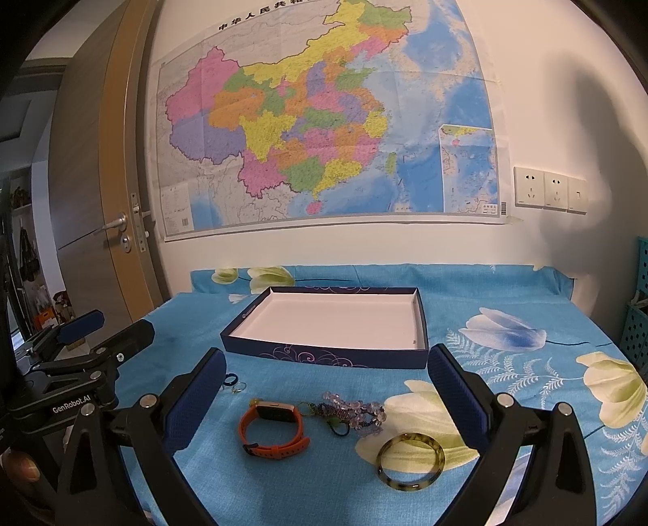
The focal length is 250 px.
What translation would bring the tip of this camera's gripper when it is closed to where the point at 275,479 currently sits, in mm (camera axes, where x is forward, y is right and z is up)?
(35, -46, -141)

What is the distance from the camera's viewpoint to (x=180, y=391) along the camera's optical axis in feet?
0.222

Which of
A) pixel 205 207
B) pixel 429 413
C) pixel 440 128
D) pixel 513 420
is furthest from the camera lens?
pixel 205 207

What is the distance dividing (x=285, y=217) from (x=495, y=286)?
497 millimetres

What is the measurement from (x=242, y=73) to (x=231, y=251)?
0.475 m

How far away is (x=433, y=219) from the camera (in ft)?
1.556

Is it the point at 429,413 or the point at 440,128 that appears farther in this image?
the point at 440,128

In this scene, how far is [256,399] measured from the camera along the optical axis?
263mm

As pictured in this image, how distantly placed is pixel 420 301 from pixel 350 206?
24.7cm

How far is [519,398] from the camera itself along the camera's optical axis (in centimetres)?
19.2

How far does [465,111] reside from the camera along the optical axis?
36.8 centimetres

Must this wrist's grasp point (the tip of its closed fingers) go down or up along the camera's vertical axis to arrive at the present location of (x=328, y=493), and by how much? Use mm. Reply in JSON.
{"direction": "down", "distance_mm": 142}

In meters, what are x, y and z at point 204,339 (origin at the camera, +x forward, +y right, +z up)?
(0.388, -0.212, -0.104)

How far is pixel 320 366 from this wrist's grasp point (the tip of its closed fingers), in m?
0.201

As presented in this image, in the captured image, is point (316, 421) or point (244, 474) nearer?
point (244, 474)

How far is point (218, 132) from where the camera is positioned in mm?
504

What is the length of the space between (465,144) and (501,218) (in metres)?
0.176

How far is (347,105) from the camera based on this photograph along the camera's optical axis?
0.422 metres

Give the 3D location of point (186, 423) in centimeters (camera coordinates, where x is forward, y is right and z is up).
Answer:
(6.4, -4.7, -4.9)

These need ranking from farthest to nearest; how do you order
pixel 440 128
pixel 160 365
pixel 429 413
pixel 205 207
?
pixel 205 207, pixel 440 128, pixel 160 365, pixel 429 413

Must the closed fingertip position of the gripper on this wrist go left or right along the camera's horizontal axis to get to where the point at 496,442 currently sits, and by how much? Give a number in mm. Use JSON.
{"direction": "right", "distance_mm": 44}

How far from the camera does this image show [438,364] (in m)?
0.093

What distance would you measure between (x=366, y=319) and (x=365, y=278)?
0.137 metres

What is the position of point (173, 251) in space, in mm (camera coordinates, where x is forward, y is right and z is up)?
(670, -475, 89)

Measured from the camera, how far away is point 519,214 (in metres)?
0.414

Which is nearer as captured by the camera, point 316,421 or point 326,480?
point 326,480

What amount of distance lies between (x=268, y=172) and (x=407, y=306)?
0.414 meters
